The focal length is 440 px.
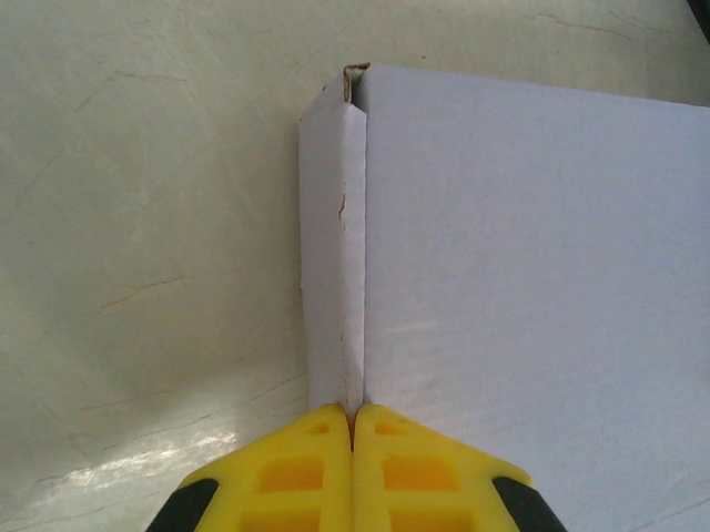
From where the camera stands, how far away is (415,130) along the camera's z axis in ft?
0.296

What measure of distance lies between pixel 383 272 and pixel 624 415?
0.105m

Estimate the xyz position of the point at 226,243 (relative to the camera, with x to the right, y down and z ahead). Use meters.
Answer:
(-0.028, -0.005, 0.099)

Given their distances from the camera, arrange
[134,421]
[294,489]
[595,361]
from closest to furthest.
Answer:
1. [294,489]
2. [134,421]
3. [595,361]

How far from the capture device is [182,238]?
9.3cm

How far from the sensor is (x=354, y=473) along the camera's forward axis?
64mm

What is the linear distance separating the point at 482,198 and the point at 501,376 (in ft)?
0.149

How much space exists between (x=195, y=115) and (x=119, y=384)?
0.059 metres

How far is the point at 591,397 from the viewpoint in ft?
0.422

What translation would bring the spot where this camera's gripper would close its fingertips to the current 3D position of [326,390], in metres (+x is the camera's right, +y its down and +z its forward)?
(-0.006, -0.007, 0.008)

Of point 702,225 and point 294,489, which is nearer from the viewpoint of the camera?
point 294,489

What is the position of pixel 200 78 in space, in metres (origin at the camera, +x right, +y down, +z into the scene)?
(-0.031, -0.039, 0.090)

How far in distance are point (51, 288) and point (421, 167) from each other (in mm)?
76

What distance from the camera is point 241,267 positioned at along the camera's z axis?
4.00 inches

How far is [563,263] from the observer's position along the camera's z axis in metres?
0.114

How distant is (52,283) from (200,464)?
54 millimetres

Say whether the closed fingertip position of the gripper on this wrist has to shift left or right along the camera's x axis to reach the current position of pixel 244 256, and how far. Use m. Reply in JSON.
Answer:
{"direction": "left", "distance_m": 0.025}

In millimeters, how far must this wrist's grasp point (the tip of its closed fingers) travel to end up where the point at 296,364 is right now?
28

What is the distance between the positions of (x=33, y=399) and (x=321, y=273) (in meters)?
0.061

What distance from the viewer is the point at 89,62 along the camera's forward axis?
3.10 inches

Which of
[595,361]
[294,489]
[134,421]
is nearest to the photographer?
[294,489]

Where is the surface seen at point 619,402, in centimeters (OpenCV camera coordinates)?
(8.5, 4.3, 13.6)

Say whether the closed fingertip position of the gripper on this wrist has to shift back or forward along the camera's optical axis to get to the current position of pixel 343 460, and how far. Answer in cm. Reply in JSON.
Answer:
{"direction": "back", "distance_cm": 2.5}

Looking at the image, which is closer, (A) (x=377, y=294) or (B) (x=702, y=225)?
(A) (x=377, y=294)

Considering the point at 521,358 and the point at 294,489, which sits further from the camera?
the point at 521,358

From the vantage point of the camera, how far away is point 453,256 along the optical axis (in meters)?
0.098

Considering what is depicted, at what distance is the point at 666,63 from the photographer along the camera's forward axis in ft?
0.658
